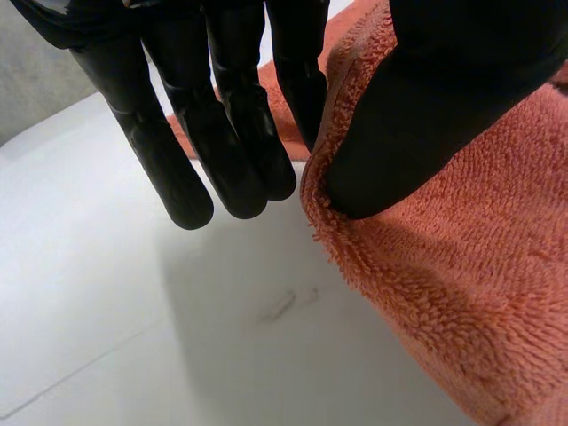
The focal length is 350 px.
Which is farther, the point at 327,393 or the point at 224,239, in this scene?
the point at 224,239

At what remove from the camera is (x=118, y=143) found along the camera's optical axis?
0.343m

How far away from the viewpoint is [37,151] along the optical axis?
42.9 centimetres

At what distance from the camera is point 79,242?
0.764ft

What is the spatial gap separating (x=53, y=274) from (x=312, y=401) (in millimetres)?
189

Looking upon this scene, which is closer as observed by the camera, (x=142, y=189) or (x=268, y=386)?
(x=268, y=386)

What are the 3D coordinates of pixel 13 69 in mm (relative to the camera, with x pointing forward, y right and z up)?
(515, -404, 218)

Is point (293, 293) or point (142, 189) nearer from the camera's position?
point (293, 293)

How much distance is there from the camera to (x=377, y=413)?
10.2 centimetres

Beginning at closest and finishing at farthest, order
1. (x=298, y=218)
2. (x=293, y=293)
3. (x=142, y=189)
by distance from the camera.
(x=293, y=293)
(x=298, y=218)
(x=142, y=189)

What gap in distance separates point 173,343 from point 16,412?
0.077 meters

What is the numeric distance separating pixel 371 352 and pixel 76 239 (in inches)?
8.40

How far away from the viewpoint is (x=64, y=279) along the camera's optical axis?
0.209m

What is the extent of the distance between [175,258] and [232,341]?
67 millimetres

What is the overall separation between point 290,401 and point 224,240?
0.089 meters

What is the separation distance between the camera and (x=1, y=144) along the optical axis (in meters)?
0.552

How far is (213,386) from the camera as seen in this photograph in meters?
0.126

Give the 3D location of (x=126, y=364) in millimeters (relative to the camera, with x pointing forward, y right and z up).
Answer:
(148, -68, -64)

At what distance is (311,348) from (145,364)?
7.2 centimetres

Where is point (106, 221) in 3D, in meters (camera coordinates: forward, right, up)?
(0.240, -0.123, -0.004)

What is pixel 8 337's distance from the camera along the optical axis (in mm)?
190

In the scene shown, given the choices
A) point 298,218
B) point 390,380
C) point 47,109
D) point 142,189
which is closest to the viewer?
point 390,380

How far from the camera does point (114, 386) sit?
0.465 feet
